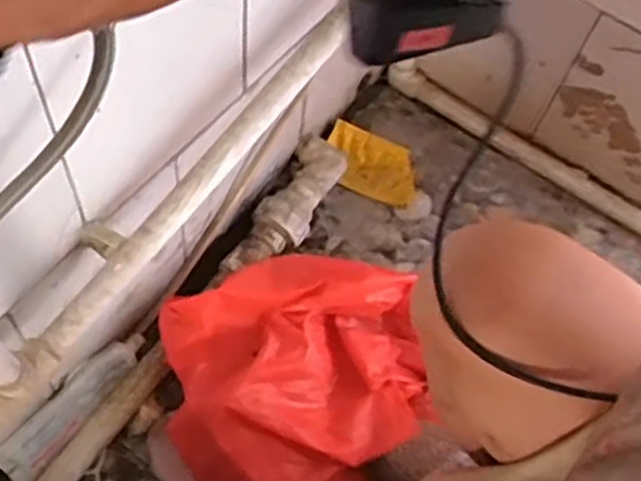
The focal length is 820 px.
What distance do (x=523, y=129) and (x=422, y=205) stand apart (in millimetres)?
161

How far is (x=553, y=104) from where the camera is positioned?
1002 mm

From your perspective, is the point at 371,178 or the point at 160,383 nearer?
the point at 160,383

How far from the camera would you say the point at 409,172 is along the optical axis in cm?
104.7

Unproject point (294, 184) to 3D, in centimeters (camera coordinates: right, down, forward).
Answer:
(-3.1, -6.5, 96.8)

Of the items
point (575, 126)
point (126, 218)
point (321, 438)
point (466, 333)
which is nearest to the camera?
point (466, 333)

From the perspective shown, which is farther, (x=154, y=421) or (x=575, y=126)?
(x=575, y=126)

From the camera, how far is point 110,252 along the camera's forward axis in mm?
672

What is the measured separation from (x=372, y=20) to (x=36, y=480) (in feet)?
2.11

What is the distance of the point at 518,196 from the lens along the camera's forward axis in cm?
105.0

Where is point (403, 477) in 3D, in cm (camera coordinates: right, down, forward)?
(8.4, 24.1, 83.9)

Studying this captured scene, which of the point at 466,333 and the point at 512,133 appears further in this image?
the point at 512,133

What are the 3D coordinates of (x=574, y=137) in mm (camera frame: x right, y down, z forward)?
(298, -121, 1020)

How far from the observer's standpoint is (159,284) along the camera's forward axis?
0.90 metres

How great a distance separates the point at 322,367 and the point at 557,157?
1.359ft

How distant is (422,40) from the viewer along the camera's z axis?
38.4cm

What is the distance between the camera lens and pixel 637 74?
898mm

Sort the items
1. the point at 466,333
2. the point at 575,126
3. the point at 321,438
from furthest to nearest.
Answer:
the point at 575,126, the point at 321,438, the point at 466,333

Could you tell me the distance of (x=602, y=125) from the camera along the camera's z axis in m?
0.98

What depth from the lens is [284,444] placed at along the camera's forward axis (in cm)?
81.1

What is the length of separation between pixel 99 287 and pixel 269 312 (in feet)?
0.80

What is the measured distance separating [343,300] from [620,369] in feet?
1.29
